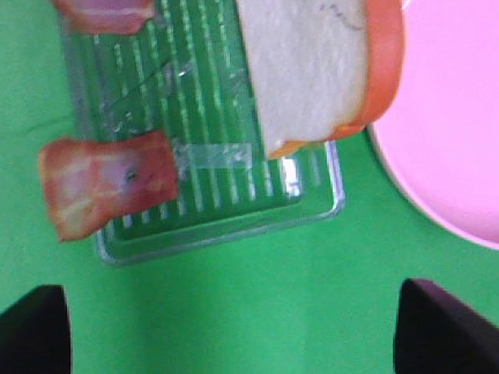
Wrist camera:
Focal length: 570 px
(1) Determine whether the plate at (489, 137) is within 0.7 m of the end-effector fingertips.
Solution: yes
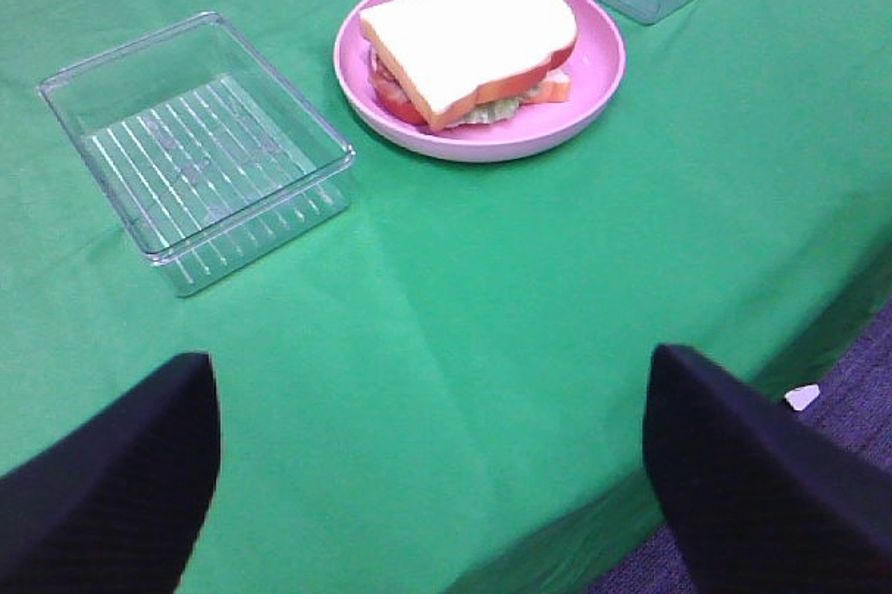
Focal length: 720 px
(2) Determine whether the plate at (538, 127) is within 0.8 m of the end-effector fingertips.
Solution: yes
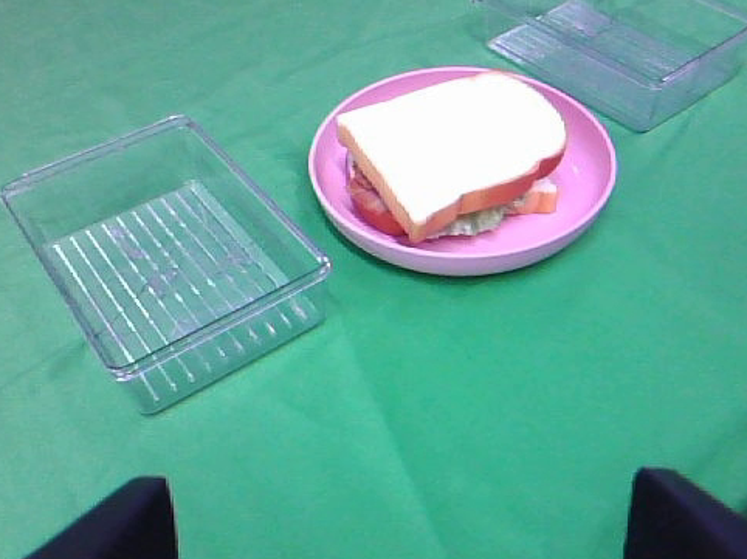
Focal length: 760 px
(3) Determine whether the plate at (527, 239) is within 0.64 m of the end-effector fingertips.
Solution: yes
